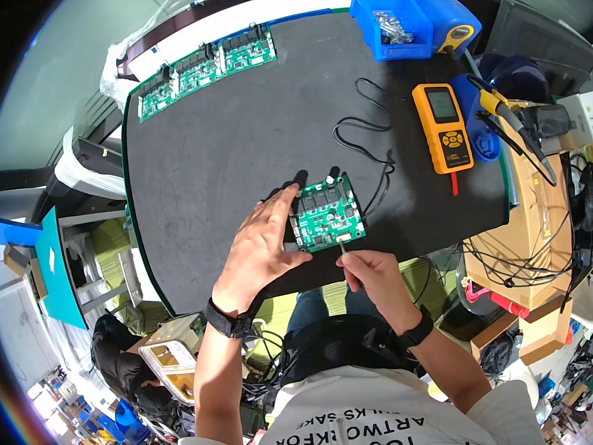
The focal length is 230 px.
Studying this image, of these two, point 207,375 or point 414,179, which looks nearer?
point 207,375

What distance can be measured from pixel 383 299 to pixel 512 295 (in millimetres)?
525

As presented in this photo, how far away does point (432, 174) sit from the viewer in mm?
299

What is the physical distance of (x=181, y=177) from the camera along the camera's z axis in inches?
13.28

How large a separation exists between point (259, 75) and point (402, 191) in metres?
0.29

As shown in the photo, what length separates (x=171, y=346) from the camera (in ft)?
2.33

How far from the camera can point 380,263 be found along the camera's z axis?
0.27m

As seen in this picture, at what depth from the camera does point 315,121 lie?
31.0cm

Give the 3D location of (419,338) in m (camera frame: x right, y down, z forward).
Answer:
(0.154, 0.152, 0.237)

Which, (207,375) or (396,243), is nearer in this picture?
(207,375)

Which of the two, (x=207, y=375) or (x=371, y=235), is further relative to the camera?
(x=371, y=235)

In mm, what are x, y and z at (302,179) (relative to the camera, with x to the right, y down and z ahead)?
(8, -61, 322)

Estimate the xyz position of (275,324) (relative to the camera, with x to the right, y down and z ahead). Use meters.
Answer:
(-0.137, 0.584, 1.223)

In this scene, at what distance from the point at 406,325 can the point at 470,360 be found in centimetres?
12.5

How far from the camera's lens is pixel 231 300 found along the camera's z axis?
0.760 ft

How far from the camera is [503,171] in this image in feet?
0.92

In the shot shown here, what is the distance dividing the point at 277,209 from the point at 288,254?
0.06 metres

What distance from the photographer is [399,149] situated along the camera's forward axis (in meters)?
0.30

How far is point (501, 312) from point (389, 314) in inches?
36.27

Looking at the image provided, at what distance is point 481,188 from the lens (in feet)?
0.95

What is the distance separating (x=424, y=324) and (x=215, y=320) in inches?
10.25
